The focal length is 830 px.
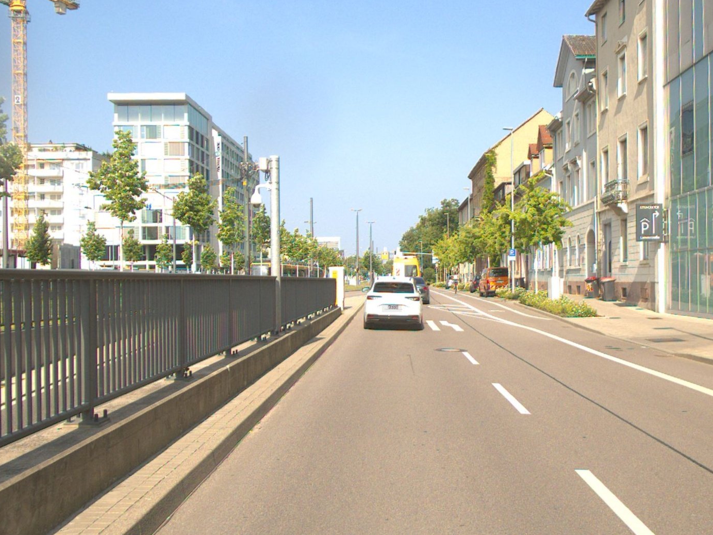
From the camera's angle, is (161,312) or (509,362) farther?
(509,362)

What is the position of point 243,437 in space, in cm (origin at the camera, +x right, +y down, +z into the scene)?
(-107, 155, 802)

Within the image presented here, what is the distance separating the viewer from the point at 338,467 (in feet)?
22.9

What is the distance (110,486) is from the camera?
5529 millimetres

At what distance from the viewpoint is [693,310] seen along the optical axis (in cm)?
3095

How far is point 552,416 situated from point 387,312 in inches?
597

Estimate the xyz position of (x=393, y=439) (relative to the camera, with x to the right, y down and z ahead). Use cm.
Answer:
(37, 161, 817)

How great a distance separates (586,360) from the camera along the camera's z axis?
663 inches

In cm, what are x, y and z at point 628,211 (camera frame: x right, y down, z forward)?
(1300, -257, 3907)

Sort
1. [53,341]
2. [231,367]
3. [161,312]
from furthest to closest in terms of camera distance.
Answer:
1. [231,367]
2. [161,312]
3. [53,341]

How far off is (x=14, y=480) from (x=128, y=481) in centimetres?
158

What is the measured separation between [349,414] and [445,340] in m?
12.3

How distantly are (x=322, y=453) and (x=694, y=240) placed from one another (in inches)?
1060

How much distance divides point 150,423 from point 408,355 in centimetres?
1130

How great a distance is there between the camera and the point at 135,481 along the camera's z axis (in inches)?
231

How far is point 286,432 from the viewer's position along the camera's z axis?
8.53m

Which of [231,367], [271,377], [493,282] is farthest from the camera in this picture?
[493,282]

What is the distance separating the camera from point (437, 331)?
25.5 m

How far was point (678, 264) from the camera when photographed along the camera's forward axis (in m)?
32.6

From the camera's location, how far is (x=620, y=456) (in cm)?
742

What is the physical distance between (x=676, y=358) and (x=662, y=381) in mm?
4946

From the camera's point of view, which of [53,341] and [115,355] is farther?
[115,355]

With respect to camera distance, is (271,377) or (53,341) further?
(271,377)
